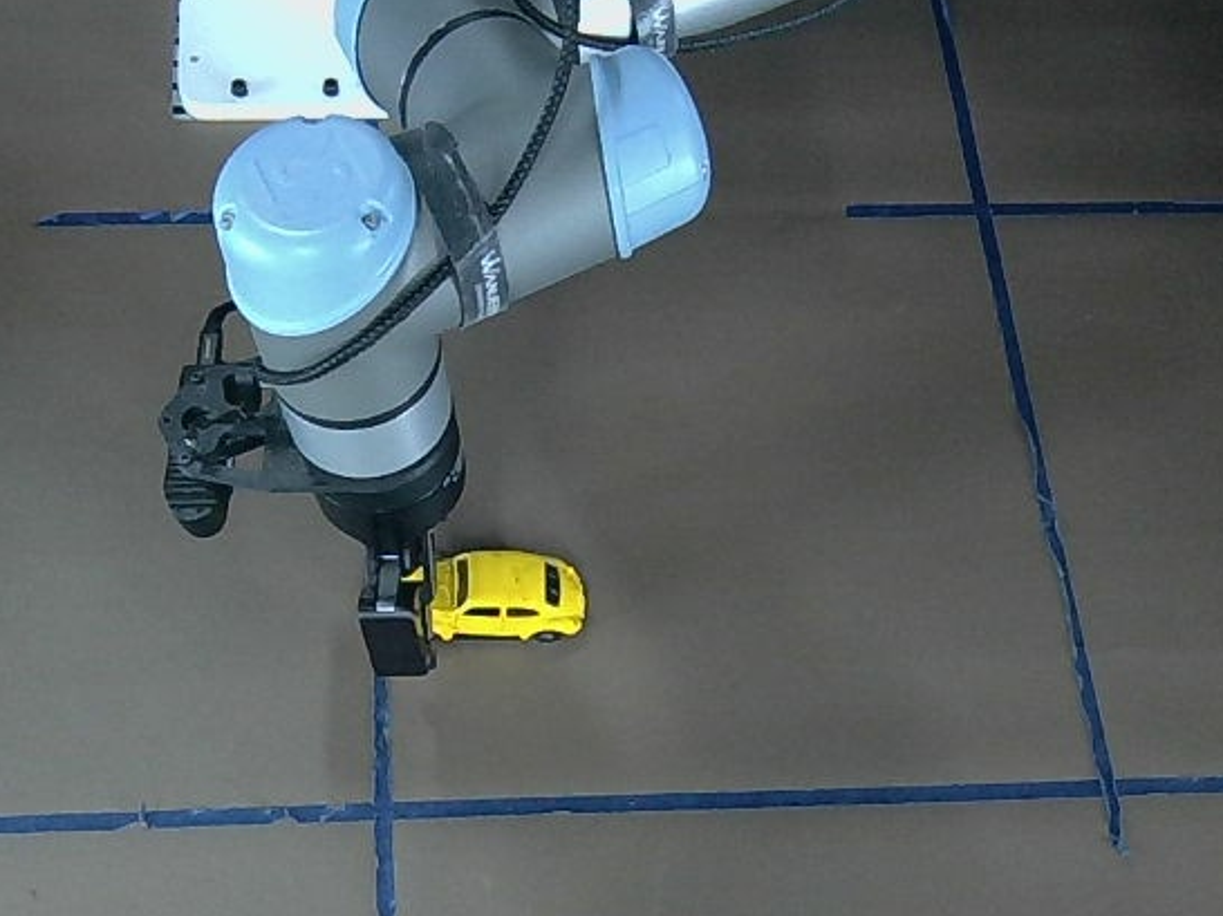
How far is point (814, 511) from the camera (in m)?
0.922
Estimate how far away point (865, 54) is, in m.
1.067
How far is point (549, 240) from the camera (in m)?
0.604
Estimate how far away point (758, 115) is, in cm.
104.4
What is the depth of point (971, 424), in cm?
95.3
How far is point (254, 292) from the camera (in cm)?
58.8
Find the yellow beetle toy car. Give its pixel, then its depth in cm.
(480, 594), 85.2 cm
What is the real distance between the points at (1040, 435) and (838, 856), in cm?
30.9
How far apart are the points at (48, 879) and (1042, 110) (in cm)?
82.2
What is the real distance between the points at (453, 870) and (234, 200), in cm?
38.6
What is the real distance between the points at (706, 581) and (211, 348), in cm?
31.9
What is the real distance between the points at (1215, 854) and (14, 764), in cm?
65.7
